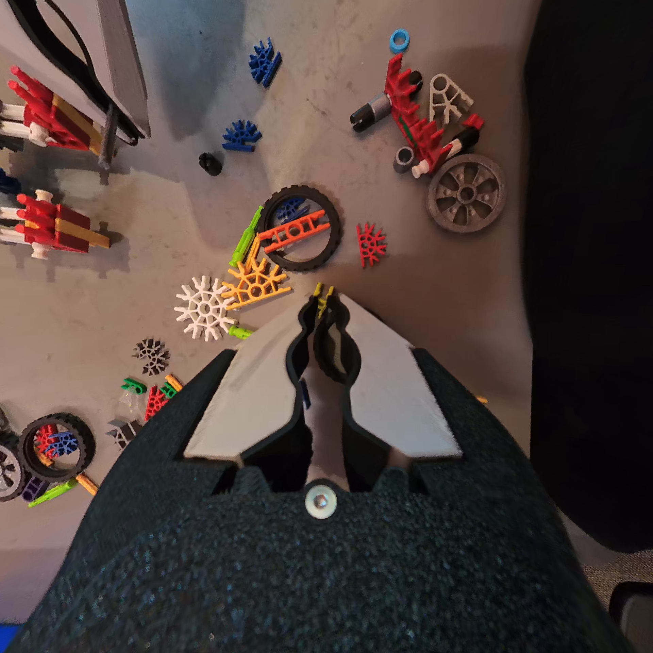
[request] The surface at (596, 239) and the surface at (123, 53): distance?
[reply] 0.198m.
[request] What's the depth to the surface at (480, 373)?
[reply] 0.153m.
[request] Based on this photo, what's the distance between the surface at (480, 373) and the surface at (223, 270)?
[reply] 0.159m.
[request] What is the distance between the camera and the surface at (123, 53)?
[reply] 0.104m.
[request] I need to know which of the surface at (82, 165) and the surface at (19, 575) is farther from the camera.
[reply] The surface at (19, 575).
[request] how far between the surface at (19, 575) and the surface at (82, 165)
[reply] 0.286m.
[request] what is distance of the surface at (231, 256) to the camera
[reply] 0.161m.
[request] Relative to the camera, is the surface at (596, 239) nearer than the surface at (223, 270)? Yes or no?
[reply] Yes.
